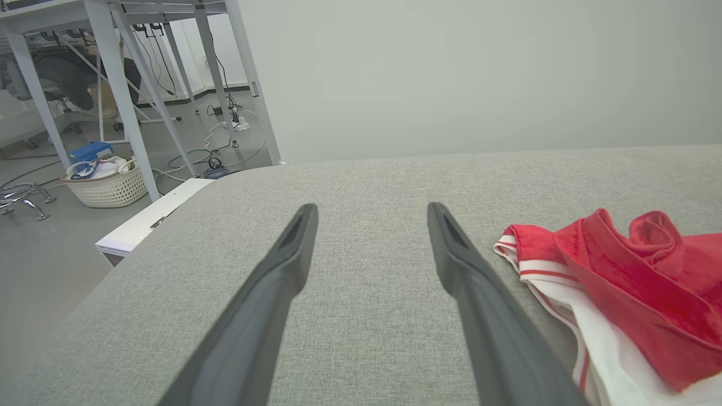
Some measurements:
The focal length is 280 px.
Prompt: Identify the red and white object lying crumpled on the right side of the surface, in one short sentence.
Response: It is a crumpled piece of cloth, possibly a garment.

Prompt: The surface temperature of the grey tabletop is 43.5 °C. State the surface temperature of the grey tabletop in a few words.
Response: 43.5 °C

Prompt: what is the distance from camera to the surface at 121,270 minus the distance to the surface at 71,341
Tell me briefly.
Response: Depth difference is 8 cm.

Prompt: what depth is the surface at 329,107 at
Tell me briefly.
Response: The surface at 329,107 sits about 68 cm away.

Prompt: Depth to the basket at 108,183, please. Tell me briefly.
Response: Depth: 116 cm.

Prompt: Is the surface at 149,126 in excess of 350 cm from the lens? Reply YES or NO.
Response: NO

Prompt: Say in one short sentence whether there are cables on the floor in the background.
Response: Yes, there are cables on the floor in the background.

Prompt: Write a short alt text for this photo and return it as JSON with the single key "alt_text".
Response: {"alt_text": "A gripper's two dark fingers over a grey surface with a red and white cloth on the right and a desk frame in the background"}

